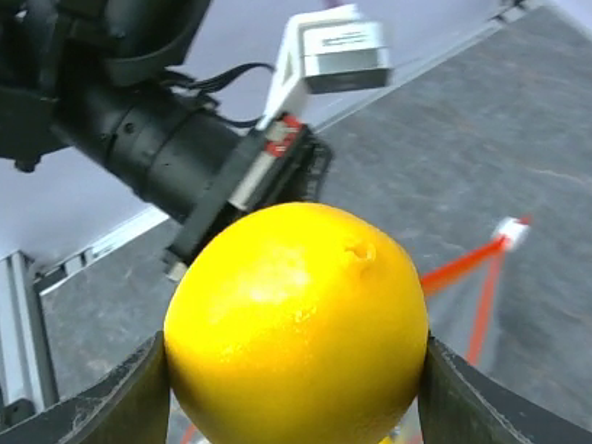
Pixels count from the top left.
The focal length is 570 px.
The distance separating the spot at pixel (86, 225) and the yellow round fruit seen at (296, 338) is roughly 70.0 cm.
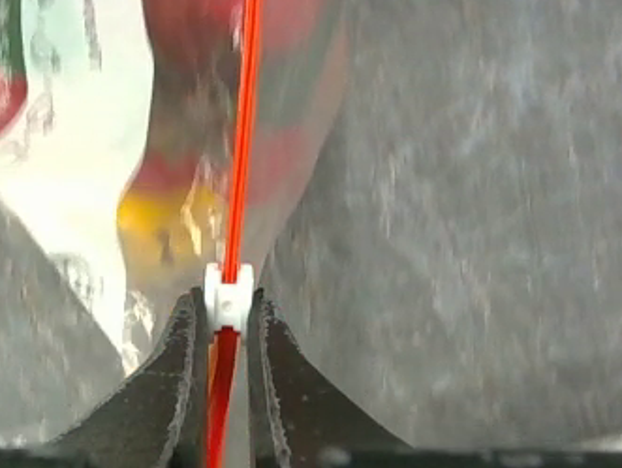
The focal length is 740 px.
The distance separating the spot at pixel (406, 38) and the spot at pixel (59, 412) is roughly 25.9 cm.
